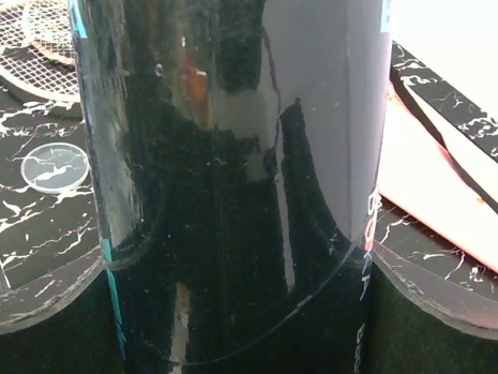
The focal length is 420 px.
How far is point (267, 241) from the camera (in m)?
0.078
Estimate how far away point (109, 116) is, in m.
0.073
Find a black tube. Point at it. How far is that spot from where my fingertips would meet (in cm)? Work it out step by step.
Where the fingertips would meet: pixel (245, 238), depth ~ 14.9 cm
Black tube: pixel (232, 42), depth ~ 6.4 cm
Forward = object depth - fingertip depth = 6.4 - 14.9 = -8.5 cm
Right of the fingertips ~ -0.1 cm
Down from the fingertips ~ -4.1 cm
Straight-line distance = sqrt(forward**2 + right**2 + down**2) = sqrt((-8.5)**2 + (-0.1)**2 + (-4.1)**2) = 9.4 cm
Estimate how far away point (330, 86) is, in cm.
7.1
